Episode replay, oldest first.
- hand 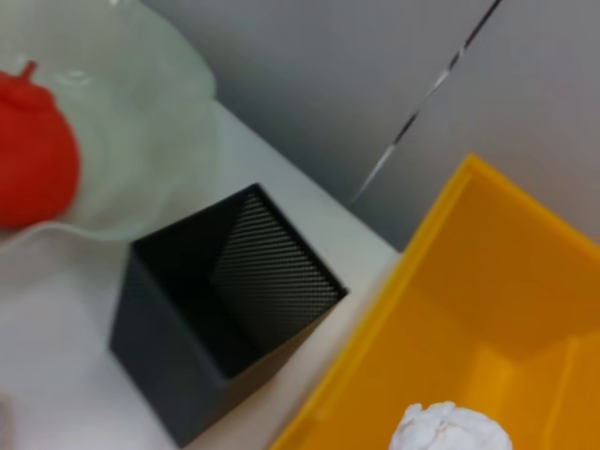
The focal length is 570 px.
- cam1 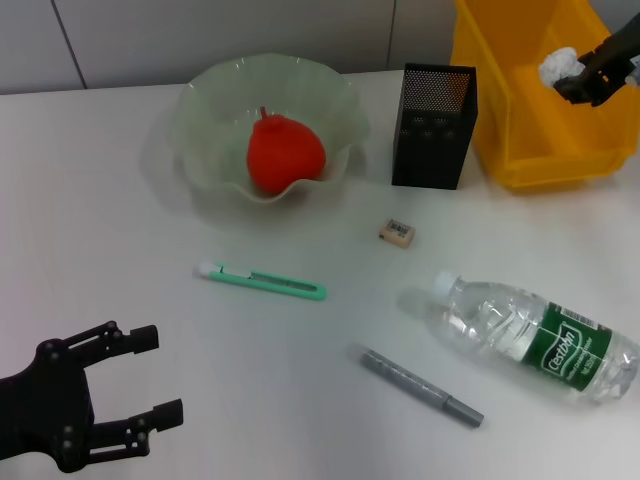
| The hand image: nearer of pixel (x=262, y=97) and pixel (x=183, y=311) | Pixel (x=183, y=311). |
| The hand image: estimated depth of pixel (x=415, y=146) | 17.0 inches. |
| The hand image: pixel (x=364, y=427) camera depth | 13.4 inches. |
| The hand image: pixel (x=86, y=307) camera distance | 12.7 inches. |
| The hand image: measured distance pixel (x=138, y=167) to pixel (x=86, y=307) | 4.0 inches. |
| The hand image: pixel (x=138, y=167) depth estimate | 15.0 inches. |
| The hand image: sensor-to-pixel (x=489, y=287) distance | 15.3 inches. |
